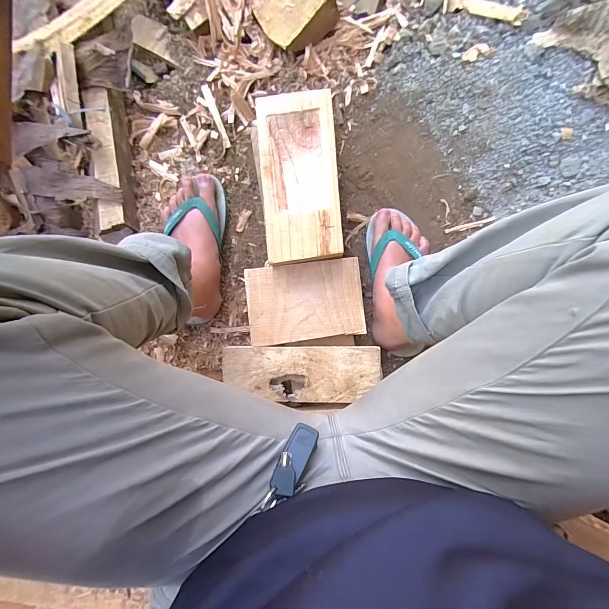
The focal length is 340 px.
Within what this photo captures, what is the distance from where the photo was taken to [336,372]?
562 mm

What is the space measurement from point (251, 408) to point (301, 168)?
393 millimetres

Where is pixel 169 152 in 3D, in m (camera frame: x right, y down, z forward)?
(-0.249, -0.281, 0.629)

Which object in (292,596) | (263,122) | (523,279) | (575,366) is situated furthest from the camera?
(263,122)

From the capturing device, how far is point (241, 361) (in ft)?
1.886

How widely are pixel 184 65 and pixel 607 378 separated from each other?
779mm

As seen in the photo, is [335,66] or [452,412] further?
[335,66]

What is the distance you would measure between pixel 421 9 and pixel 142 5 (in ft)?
1.745

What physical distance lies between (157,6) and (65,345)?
0.758 metres

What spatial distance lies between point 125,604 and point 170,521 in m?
0.539

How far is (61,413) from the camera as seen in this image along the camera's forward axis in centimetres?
22.0

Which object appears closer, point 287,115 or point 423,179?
point 287,115

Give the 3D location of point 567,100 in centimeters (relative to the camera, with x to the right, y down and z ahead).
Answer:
(42.7, -33.1, 55.2)

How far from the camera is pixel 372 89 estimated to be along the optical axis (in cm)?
60.3

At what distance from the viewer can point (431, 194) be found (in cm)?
61.1

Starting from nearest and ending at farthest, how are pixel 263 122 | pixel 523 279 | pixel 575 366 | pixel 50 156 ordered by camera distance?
pixel 575 366 → pixel 523 279 → pixel 263 122 → pixel 50 156

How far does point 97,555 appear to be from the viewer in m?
0.235

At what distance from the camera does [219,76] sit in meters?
0.616

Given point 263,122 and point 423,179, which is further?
point 423,179

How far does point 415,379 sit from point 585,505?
0.164 m

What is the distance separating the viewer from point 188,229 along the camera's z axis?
58.1 cm

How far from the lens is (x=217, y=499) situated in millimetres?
299

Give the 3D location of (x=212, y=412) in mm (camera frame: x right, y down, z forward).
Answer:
(-87, 102, 320)
